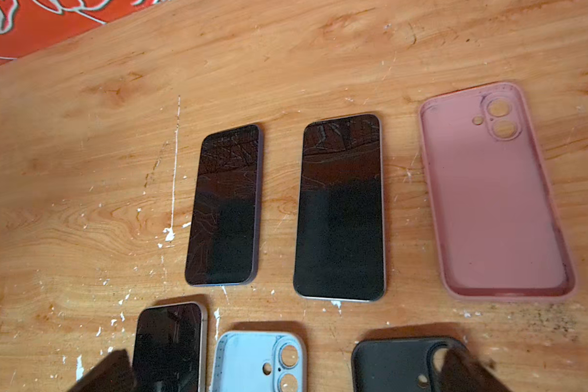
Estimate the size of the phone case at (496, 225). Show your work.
Physical span ≈ 15.1 cm
Edge pixels: (469, 88), (512, 299)
Apparent span = √((512 - 469)² + (299 - 88)²) = 215 px
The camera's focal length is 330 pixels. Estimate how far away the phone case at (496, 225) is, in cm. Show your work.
Distance from the camera = focal length · physical span / apparent span = 330 · 15.1 / 215 = 23.2 cm
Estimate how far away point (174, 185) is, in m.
0.36
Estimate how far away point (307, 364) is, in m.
0.24
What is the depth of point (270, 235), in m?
0.29
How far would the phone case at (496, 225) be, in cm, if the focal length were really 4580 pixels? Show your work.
Distance from the camera = focal length · physical span / apparent span = 4580 · 15.1 / 215 = 321.7 cm
